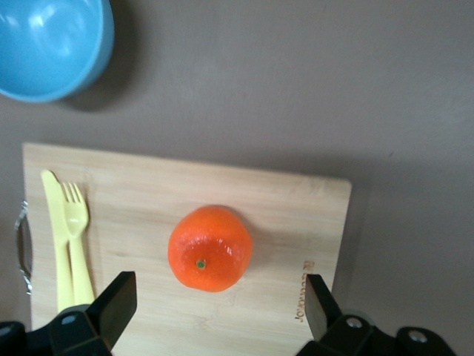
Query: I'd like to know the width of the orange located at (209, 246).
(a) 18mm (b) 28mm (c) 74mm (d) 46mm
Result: (c) 74mm
